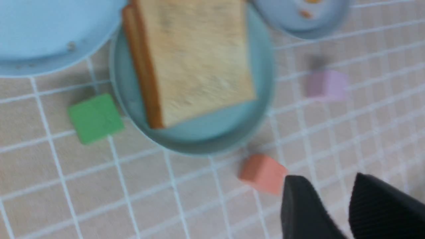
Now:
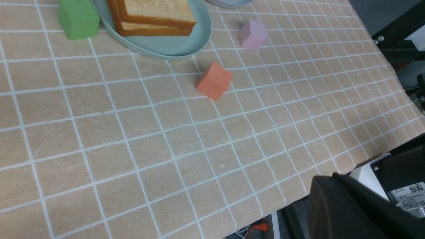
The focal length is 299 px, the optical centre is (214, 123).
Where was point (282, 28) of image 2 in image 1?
[365, 53]
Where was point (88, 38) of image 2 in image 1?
[108, 136]
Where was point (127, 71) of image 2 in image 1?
[156, 175]
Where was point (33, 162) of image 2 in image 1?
out of view
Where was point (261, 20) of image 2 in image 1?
[341, 45]
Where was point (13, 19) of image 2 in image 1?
[5, 126]
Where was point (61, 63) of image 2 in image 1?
[72, 185]
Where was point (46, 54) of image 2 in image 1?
[53, 175]
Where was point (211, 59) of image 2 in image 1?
[263, 129]
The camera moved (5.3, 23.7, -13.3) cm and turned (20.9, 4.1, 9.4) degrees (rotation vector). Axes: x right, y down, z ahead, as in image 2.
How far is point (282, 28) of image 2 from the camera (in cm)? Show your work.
In image 1: (365, 53)
Lens distortion: small
Corrected for the turn = (365, 53) rotated by (-20.9, -4.1, -9.4) degrees = (331, 143)
Parallax in y = 143 - 28 = 115 px
Pixels from centre = 143 - 123 = 20 px
Depth = (focal length * move down - pixels from centre * move ahead) / parallax = (299 * 23.7 - 20 * (-13.3)) / 115 = (7086.3 - (-266)) / 115 = 7352.3 / 115 = 63.9 cm
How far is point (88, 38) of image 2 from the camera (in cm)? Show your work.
In image 1: (108, 136)
Lens distortion: small
Corrected for the turn = (108, 136) rotated by (-20.9, -4.1, -9.4) degrees = (85, 277)
Parallax in y = 277 - 38 = 239 px
Pixels from centre = 277 - 123 = 154 px
Depth = (focal length * move down - pixels from centre * move ahead) / parallax = (299 * 23.7 - 154 * (-13.3)) / 239 = (7086.3 - (-2048.2)) / 239 = 9134.5 / 239 = 38.2 cm
